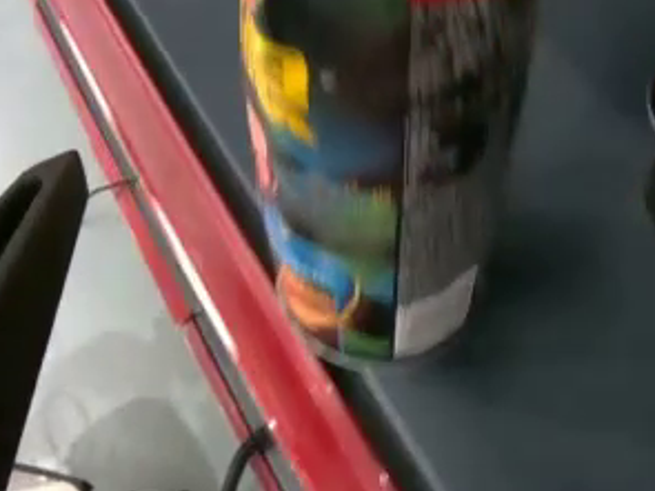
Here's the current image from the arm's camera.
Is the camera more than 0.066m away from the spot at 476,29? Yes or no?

yes

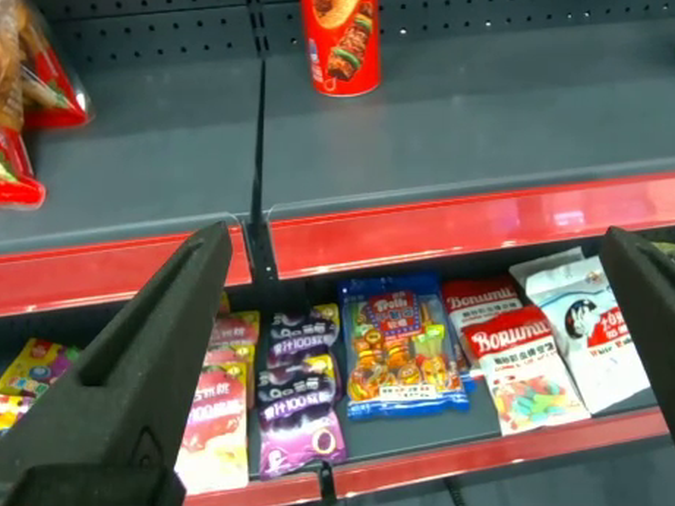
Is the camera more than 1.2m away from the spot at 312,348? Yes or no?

no

